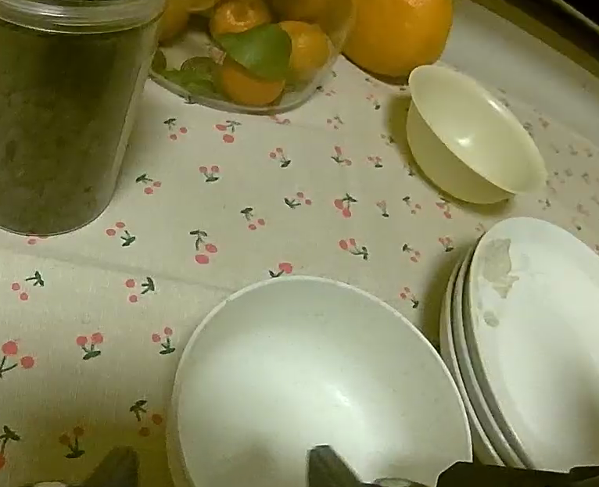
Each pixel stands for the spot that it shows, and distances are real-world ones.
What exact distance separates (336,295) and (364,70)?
0.868ft

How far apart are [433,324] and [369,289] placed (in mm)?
41

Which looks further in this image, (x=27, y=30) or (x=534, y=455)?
(x=534, y=455)

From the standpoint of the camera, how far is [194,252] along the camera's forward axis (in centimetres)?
25.6

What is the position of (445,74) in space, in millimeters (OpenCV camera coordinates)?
(104, -120, 390)

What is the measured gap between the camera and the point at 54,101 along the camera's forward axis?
0.177m

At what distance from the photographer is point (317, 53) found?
1.116 feet

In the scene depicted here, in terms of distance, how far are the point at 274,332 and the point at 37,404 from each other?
90mm

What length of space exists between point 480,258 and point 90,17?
0.214m

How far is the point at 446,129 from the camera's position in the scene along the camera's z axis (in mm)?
408

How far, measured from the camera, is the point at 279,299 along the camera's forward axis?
20.6 cm

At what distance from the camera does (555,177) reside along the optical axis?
1.598 ft

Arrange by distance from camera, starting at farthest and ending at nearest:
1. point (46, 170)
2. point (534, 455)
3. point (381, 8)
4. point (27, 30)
point (381, 8) → point (534, 455) → point (46, 170) → point (27, 30)

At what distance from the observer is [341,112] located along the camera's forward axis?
367 mm

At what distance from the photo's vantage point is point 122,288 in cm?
23.0

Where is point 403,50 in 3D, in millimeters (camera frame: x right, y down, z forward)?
(77, -139, 398)

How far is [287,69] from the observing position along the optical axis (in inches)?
12.58

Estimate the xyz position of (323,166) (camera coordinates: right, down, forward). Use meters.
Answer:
(0.014, -0.044, 0.327)

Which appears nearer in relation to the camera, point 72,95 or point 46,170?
point 72,95

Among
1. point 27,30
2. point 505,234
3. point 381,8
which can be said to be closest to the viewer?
point 27,30

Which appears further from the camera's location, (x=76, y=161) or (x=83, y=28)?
(x=76, y=161)

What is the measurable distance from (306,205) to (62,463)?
0.179 metres

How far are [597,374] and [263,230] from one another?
230 millimetres
